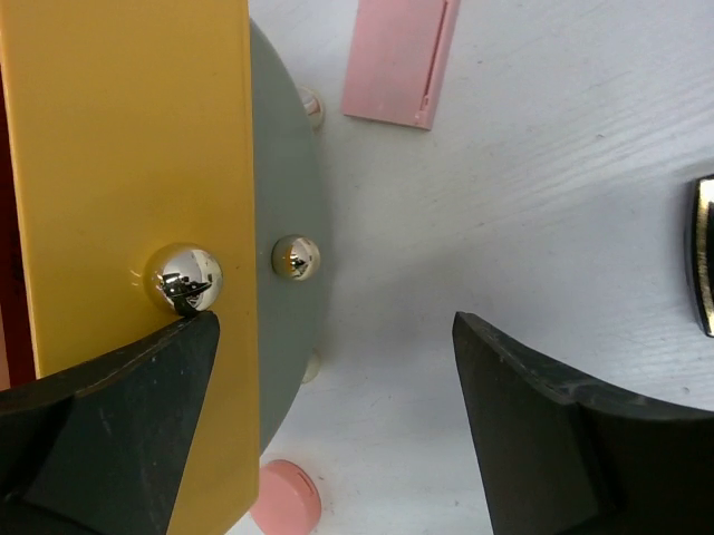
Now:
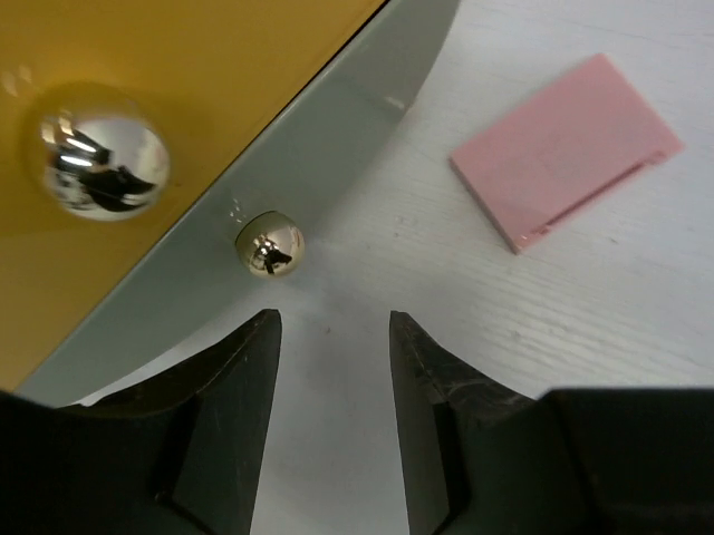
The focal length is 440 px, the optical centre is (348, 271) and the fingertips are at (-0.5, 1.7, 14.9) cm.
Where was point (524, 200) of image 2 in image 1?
[400, 94]
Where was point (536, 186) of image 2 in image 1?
[399, 80]
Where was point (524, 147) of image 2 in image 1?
[374, 64]
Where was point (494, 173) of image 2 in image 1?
[371, 97]
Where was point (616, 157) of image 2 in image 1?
[428, 12]
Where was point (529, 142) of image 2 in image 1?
[373, 58]
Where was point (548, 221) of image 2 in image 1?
[424, 92]
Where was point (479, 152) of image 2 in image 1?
[353, 94]
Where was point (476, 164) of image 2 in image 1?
[358, 103]
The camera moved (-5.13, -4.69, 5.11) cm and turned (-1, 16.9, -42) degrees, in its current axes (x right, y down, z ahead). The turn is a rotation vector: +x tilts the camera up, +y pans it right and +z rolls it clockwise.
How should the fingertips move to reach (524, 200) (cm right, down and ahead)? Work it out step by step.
Same point in image 1: (400, 94)
Lens distortion: small
Corrected for the turn = (400, 94) rotated by (1, -16.9, 42) degrees = (387, 125)
Disparity in x = 387 - 524 = -137 px
Pixels from centre = 387 - 348 = 39 px
Depth = (focal length · move right - pixels from centre · move ahead) / disparity = (440 · (-5.13) - 39 · 5.11) / (-137) = (-2257.2 - 199.29) / (-137) = -2456.49 / (-137) = 17.9 cm
Right of the camera = (x - centre x) · depth / focal length = (524 - 348) · 17.9 / 440 = 7.2 cm
Down from the camera = (y - centre y) · depth / focal length = (200 - 271) · 17.9 / 440 = -2.9 cm
From the fingertips = (right, down, depth) - fingertips = (7.2, -2.9, 17.9) - (-0.5, 1.7, 14.9) = (7.7, -4.6, 3.0) cm
Would closing now pinch that exact spot? no
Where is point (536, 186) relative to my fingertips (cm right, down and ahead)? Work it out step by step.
Same point in image 1: (399, 80)
Lens distortion: small
Corrected for the turn = (399, 80) rotated by (1, -16.9, 42) degrees = (395, 115)
Disparity in x = 395 - 536 = -141 px
Pixels from centre = 395 - 348 = 47 px
Depth = (focal length · move right - pixels from centre · move ahead) / disparity = (440 · (-5.13) - 47 · 5.11) / (-141) = (-2257.2 - 240.17) / (-141) = -2497.37 / (-141) = 17.7 cm
Right of the camera = (x - centre x) · depth / focal length = (536 - 348) · 17.7 / 440 = 7.6 cm
Down from the camera = (y - centre y) · depth / focal length = (186 - 271) · 17.7 / 440 = -3.4 cm
From the fingertips = (right, down, depth) - fingertips = (7.6, -3.4, 17.7) - (-0.5, 1.7, 14.9) = (8.1, -5.1, 2.8) cm
Would closing now pinch that exact spot? no
